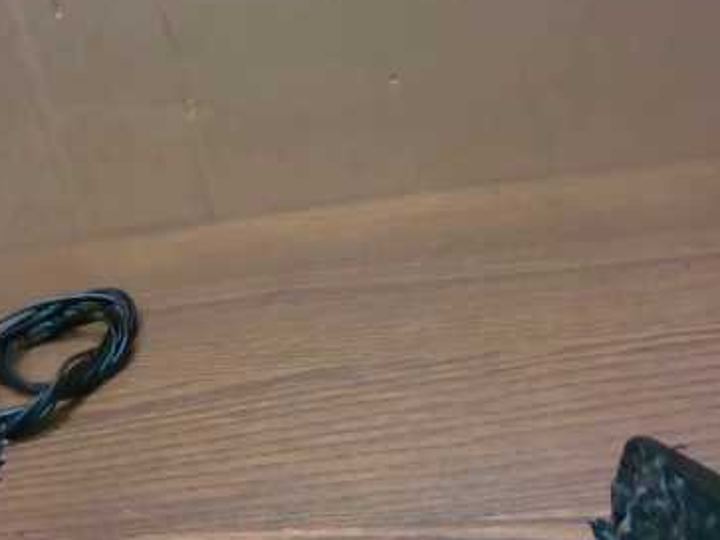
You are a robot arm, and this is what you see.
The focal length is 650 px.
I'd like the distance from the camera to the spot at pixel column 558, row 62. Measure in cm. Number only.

57

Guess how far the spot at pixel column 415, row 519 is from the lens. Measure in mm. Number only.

306

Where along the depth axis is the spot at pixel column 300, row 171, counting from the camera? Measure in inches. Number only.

24

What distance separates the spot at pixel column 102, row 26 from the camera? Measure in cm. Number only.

55

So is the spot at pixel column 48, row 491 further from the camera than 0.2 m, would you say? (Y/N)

Y

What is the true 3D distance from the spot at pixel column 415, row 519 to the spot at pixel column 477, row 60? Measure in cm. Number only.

40

